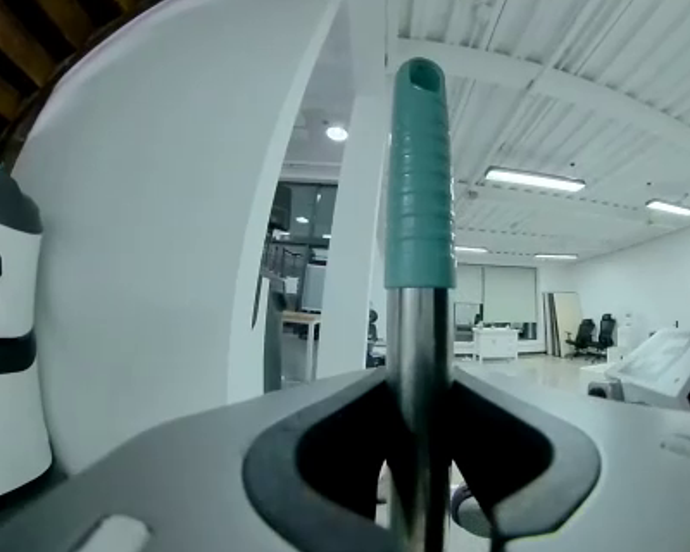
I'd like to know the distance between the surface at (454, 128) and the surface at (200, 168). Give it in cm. 222
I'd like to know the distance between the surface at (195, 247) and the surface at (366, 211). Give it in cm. 100
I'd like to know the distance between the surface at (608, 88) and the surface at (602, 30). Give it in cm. 56
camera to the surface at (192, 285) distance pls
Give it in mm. 602
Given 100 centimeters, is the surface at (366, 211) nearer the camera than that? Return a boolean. False
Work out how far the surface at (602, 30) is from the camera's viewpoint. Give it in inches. 24
